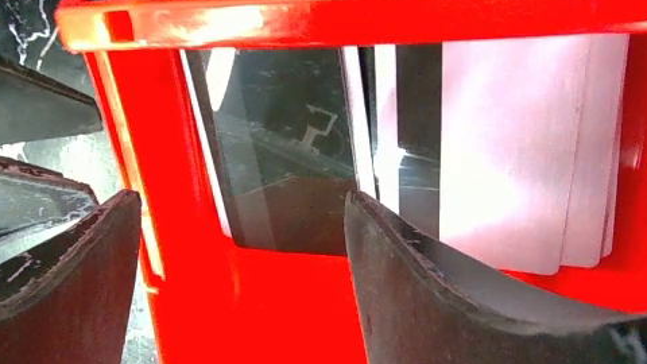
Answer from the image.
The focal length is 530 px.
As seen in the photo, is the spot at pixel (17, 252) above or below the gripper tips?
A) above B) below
B) below
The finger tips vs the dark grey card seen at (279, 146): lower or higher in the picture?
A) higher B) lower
B) lower
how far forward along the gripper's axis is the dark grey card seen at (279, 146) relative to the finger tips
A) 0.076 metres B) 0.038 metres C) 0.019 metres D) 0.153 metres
B) 0.038 metres
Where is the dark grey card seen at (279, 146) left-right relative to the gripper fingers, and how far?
Right by 0.012 metres.
